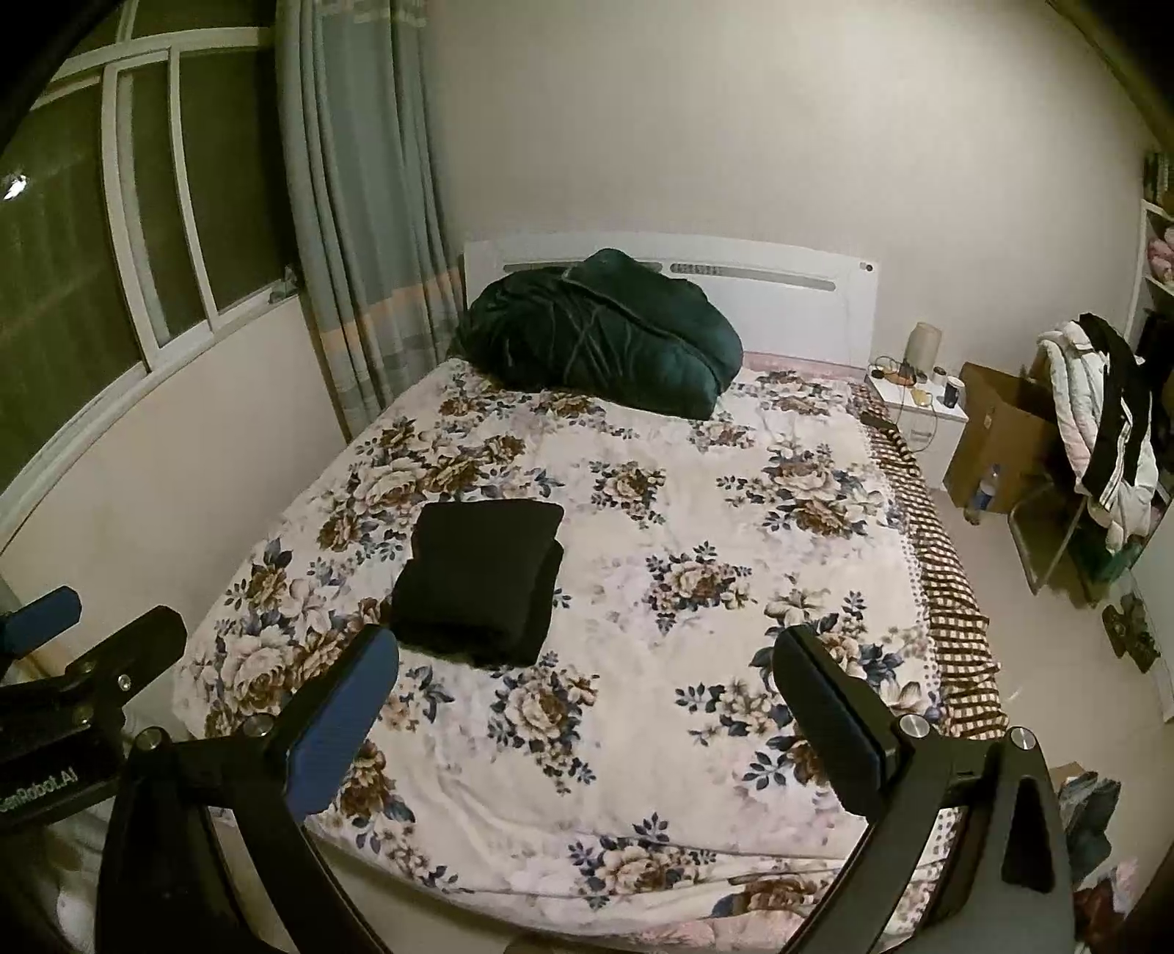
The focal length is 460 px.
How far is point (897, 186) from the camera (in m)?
1.120
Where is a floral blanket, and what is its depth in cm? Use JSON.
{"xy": [633, 787], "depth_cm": 60.0}
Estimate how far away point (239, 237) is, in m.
0.972
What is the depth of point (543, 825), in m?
0.568
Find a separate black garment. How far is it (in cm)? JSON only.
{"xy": [475, 591], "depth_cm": 77.7}
